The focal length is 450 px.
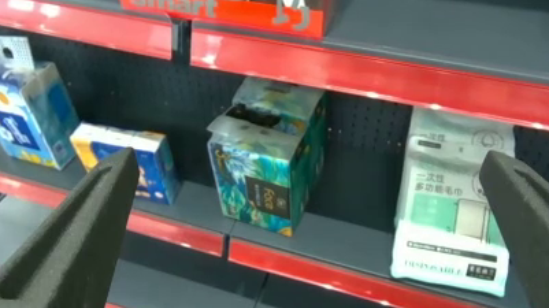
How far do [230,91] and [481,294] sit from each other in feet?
1.825

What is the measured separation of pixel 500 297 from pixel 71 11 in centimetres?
69.9

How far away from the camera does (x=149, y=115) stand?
0.930m

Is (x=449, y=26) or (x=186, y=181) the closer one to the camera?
(x=449, y=26)

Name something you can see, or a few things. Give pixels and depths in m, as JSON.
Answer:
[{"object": "teal box", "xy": [269, 155], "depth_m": 0.628}, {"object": "white-and-green pack", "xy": [459, 210], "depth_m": 0.681}]

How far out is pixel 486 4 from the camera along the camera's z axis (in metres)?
0.510

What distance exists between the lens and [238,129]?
0.646 m

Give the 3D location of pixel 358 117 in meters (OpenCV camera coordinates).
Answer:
(0.156, -0.067, 0.832)

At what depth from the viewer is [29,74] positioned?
2.455 feet

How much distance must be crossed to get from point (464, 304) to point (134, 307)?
67.4 centimetres

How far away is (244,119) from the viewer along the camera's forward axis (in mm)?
662

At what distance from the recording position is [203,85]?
87.7cm

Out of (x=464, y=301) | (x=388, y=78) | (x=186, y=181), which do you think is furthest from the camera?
(x=186, y=181)

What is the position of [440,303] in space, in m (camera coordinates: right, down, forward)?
(0.251, 0.226, 0.659)

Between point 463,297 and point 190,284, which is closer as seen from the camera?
point 463,297

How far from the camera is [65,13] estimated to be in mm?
527

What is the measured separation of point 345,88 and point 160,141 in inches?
14.31

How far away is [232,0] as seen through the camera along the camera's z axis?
1.506ft
